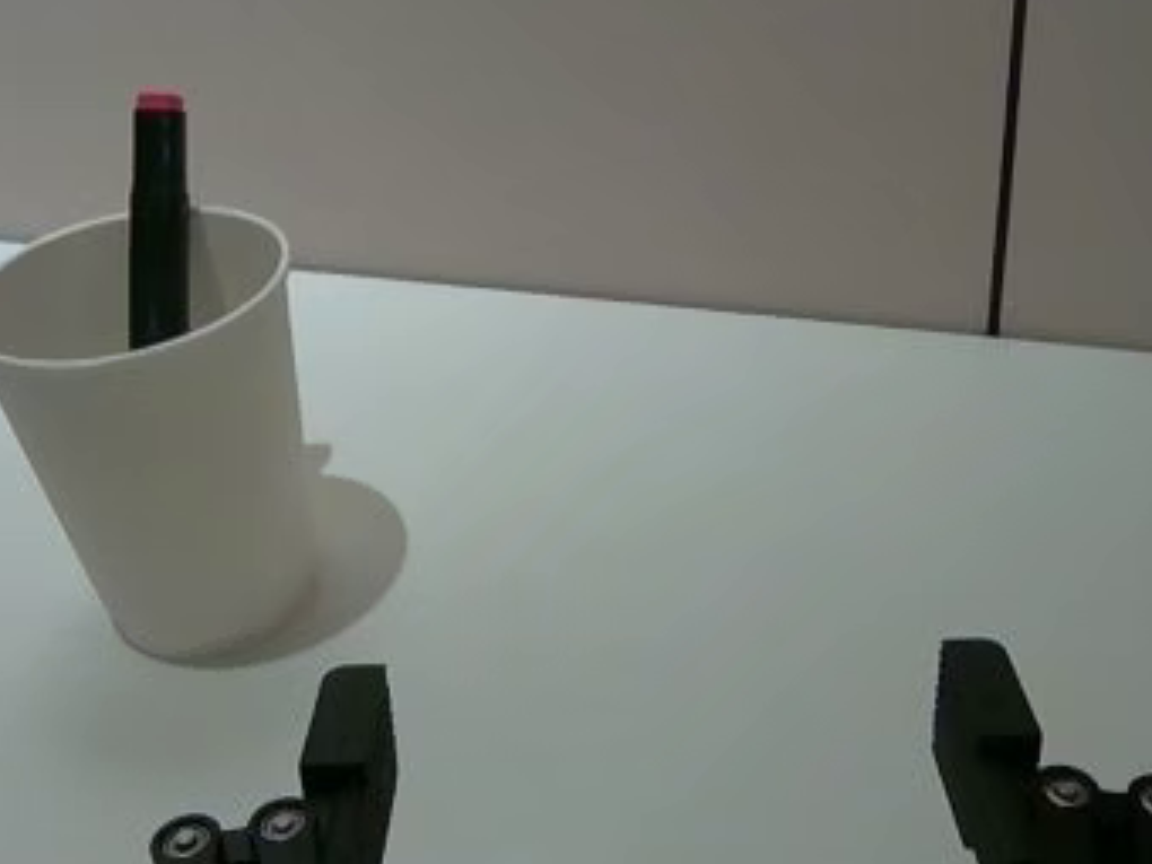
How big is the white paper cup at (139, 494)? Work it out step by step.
Actual span ≈ 13.0 cm
Opposite edges: (116, 215), (153, 650)
Span in the image = sqrt((153 - 116)^2 + (650 - 215)^2) = 437 px
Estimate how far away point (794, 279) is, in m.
0.543
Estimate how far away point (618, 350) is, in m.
0.537
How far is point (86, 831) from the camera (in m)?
0.349
